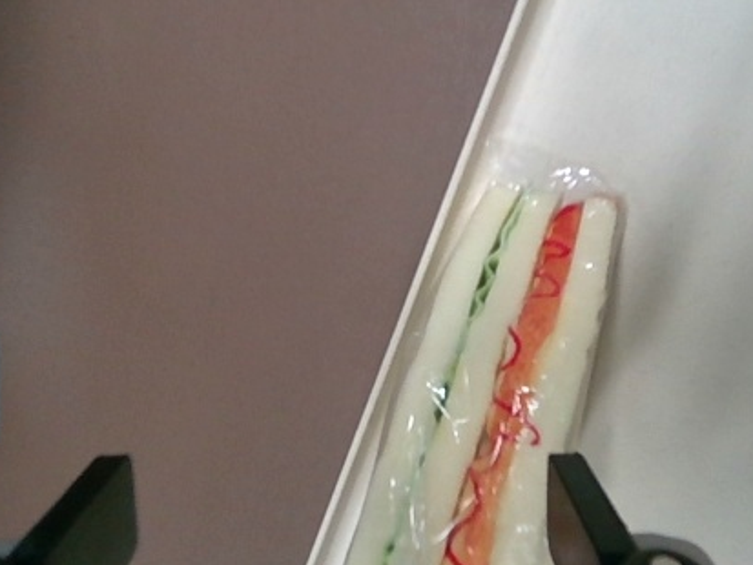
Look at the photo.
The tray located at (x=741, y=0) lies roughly 17.9 cm from the fingertips.
